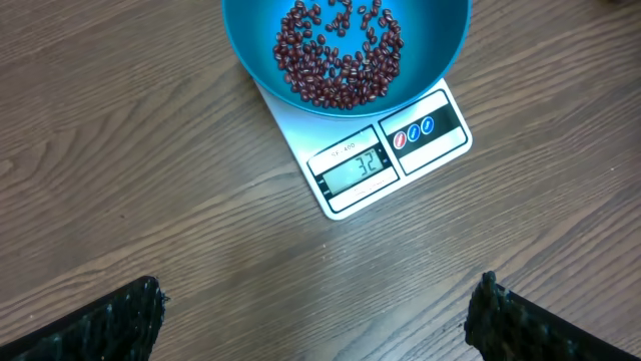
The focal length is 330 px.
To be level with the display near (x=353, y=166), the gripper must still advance 19.6 centimeters.
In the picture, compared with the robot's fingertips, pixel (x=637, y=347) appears lower.
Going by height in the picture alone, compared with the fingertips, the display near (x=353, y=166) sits higher.
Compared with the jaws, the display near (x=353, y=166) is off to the right.
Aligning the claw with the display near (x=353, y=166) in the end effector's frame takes 2.8 centimeters to the right and 4.4 centimeters down.
